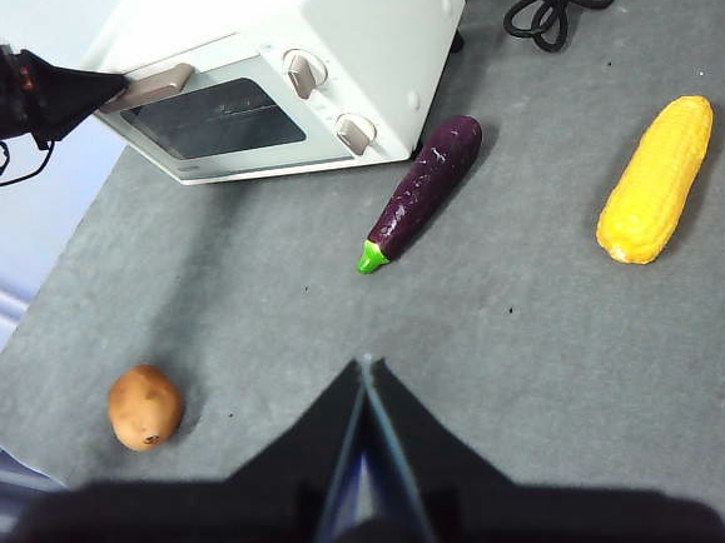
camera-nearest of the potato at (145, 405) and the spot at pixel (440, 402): spot at pixel (440, 402)
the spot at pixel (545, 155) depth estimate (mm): 470
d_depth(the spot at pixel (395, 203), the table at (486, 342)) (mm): 78
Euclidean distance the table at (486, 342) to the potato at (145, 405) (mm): 315
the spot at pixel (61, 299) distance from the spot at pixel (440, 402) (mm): 647
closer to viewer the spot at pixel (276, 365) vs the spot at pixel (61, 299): spot at pixel (276, 365)
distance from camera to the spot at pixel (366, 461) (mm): 119
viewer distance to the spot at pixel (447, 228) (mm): 491
